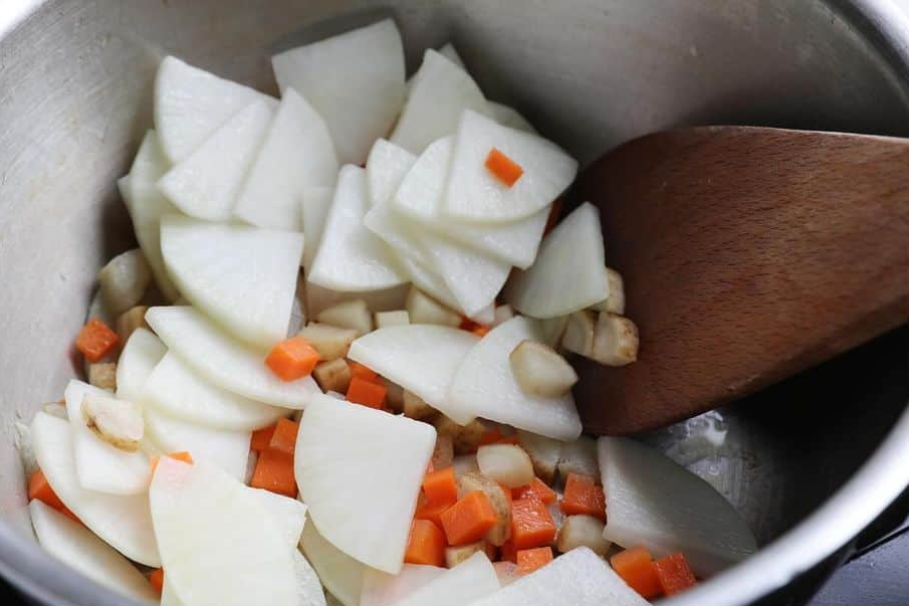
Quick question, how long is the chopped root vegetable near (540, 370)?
Approximately 1.8 cm.
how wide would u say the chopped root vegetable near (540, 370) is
Approximately 1.3 cm.
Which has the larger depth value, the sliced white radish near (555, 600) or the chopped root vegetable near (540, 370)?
The chopped root vegetable.
